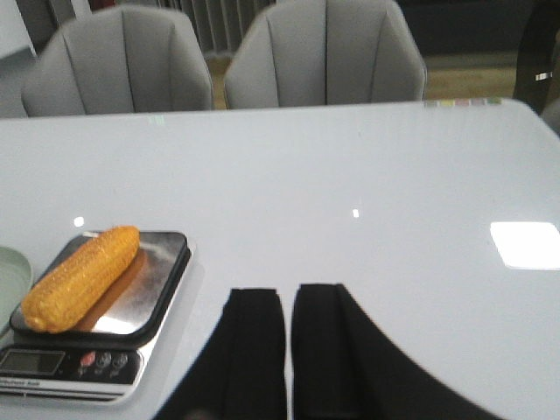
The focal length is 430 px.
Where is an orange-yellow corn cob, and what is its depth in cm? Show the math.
Position in the image: (53, 306)
Opposite edges: (32, 328), (133, 226)
Span in pixels = sqrt((133 - 32)**2 + (328 - 226)**2) = 144 px
True span ~ 12.9 cm
Distance = focal length * true span / span in pixels = 430 * 12.9 / 144 = 38.5 cm
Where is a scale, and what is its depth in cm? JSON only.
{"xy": [94, 362], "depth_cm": 36.2}
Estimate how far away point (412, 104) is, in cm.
80.5
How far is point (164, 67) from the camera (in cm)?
112.2
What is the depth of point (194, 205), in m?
0.591
